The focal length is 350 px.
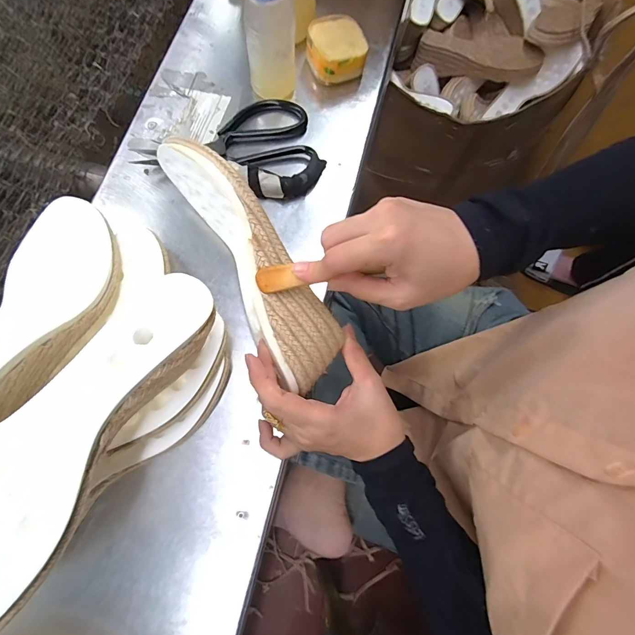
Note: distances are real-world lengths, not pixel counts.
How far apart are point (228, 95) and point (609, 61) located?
2.208ft

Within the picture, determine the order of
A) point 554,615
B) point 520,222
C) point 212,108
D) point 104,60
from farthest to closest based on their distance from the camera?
point 104,60 > point 212,108 > point 520,222 > point 554,615

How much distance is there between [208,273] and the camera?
33.9cm

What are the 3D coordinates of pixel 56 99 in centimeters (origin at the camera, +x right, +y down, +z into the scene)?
(-32.5, -27.0, 41.8)

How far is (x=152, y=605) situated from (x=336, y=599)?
0.696 m

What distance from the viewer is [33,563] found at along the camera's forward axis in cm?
16.4

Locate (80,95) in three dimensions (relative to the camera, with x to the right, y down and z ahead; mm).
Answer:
(-296, -275, 421)

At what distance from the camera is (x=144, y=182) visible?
0.364 meters

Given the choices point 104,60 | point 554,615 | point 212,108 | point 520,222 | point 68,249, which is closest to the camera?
point 554,615

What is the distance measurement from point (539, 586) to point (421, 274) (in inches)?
7.00

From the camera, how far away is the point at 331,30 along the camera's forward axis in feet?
1.279

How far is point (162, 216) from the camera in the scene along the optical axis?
0.351 meters

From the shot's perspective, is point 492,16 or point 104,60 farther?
point 492,16

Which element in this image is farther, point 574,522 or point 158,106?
point 158,106

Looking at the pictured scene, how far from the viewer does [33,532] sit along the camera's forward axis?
17.0 cm

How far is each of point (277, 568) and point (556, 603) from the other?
3.180 feet

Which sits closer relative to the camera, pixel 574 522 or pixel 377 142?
pixel 574 522

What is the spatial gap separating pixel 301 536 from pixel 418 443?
7.39 inches

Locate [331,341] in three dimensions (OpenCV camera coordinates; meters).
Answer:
(0.010, 0.020, 0.289)

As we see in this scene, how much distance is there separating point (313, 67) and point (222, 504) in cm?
46.5

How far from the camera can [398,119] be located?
2.267ft

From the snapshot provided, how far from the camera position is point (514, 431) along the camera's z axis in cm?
25.5

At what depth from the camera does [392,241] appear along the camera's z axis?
0.214 metres
